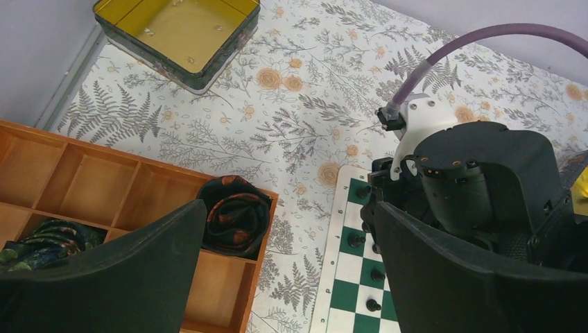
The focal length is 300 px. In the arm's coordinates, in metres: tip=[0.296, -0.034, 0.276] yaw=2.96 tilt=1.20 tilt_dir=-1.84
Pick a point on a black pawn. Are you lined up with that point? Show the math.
Black pawn: pixel (374, 306)
Where the gripper would land if lowered straight down: (256, 240)
Error right in the image ≈ 0.165 m
Error up in the image ≈ -0.080 m
Image right, in the arm's axes = (cos(yaw), sin(yaw)) = (cos(2.96), sin(2.96)) = (-0.984, 0.181)
Image up, in the arm's axes = (-sin(yaw), cos(yaw)) = (-0.181, -0.984)
Move = error right × image right + error up × image up = 0.165 × (-0.984, 0.181) + (-0.080) × (-0.181, -0.984) = (-0.148, 0.109) m
New position = tip + move = (0.296, -0.034) + (-0.148, 0.109) = (0.148, 0.075) m
Distance to move = √((-0.148)² + 0.109²) = 0.184 m
Lined up (within 0.02 m)? 0.184 ≥ 0.02, so no
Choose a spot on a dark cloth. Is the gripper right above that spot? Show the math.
Dark cloth: pixel (238, 204)
Where the gripper would land if lowered straight down: (256, 240)
Error right in the image ≈ -0.023 m
Error up in the image ≈ 0.044 m
Image right, in the arm's axes = (cos(yaw), sin(yaw)) = (cos(2.96), sin(2.96)) = (-0.984, 0.181)
Image up, in the arm's axes = (-sin(yaw), cos(yaw)) = (-0.181, -0.984)
Move = error right × image right + error up × image up = -0.023 × (-0.984, 0.181) + 0.044 × (-0.181, -0.984) = (0.015, -0.047) m
New position = tip + move = (0.296, -0.034) + (0.015, -0.047) = (0.311, -0.081) m
Distance to move = √(0.015² + (-0.047)²) = 0.049 m
Lined up (within 0.02 m)? 0.049 ≥ 0.02, so no
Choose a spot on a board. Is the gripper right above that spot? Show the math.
Board: pixel (348, 286)
Where the gripper would land if lowered straight down: (256, 240)
Error right in the image ≈ 0.133 m
Error up in the image ≈ -0.054 m
Image right, in the arm's axes = (cos(yaw), sin(yaw)) = (cos(2.96), sin(2.96)) = (-0.984, 0.181)
Image up, in the arm's axes = (-sin(yaw), cos(yaw)) = (-0.181, -0.984)
Move = error right × image right + error up × image up = 0.133 × (-0.984, 0.181) + (-0.054) × (-0.181, -0.984) = (-0.121, 0.077) m
New position = tip + move = (0.296, -0.034) + (-0.121, 0.077) = (0.175, 0.043) m
Distance to move = √((-0.121)² + 0.077²) = 0.143 m
Lined up (within 0.02 m)? 0.143 ≥ 0.02, so no
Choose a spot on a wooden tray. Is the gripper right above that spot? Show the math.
Wooden tray: pixel (74, 180)
Where the gripper would land if lowered straight down: (256, 240)
Error right in the image ≈ -0.229 m
Error up in the image ≈ 0.075 m
Image right, in the arm's axes = (cos(yaw), sin(yaw)) = (cos(2.96), sin(2.96)) = (-0.984, 0.181)
Image up, in the arm's axes = (-sin(yaw), cos(yaw)) = (-0.181, -0.984)
Move = error right × image right + error up × image up = -0.229 × (-0.984, 0.181) + 0.075 × (-0.181, -0.984) = (0.212, -0.115) m
New position = tip + move = (0.296, -0.034) + (0.212, -0.115) = (0.508, -0.149) m
Distance to move = √(0.212² + (-0.115)²) = 0.241 m
Lined up (within 0.02 m)? 0.241 ≥ 0.02, so no
